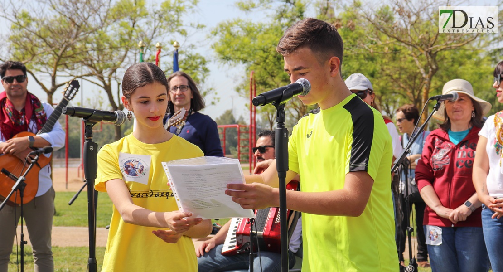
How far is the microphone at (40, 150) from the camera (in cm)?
457.4
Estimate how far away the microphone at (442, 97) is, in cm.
424.6
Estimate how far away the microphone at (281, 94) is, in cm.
194.1
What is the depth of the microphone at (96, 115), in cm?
250.6
